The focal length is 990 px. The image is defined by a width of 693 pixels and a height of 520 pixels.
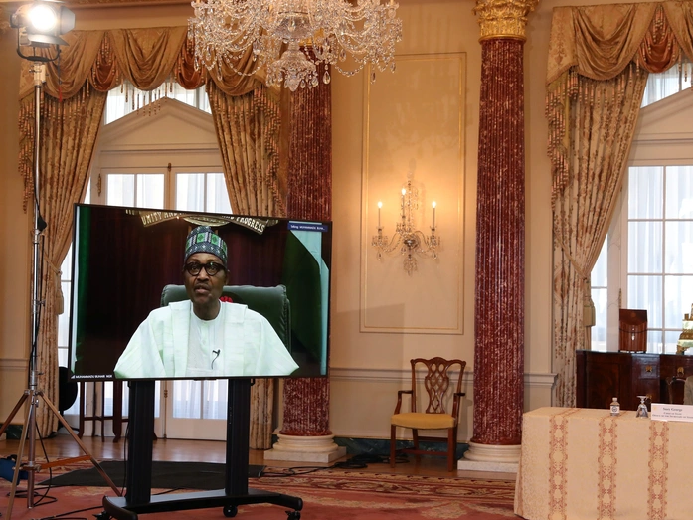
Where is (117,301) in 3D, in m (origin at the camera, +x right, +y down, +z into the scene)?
(-1.38, 0.25, 5.98)

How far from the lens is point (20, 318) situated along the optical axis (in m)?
10.3

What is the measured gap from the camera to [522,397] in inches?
349

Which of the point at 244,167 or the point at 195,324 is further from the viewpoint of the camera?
the point at 244,167

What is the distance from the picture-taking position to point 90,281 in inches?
233

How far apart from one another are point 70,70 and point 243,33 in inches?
124

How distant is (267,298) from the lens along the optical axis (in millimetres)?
6515

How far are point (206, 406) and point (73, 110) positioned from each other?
3308 millimetres

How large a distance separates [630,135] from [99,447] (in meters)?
5.80

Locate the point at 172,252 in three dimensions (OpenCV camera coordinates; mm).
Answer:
(-1090, -50, 6211)

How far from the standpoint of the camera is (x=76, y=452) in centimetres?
921

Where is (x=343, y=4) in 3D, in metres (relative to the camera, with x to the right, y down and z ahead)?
(-0.02, -1.63, 6.35)

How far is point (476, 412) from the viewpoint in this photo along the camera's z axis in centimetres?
887

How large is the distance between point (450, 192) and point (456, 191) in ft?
0.19

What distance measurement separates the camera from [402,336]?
943 centimetres

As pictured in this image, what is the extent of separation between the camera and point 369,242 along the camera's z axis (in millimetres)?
9526

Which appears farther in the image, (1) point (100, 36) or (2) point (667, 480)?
(1) point (100, 36)

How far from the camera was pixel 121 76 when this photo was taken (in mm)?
9995

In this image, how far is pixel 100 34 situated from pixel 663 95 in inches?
218

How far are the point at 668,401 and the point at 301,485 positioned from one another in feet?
10.4

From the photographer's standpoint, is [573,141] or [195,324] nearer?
[195,324]
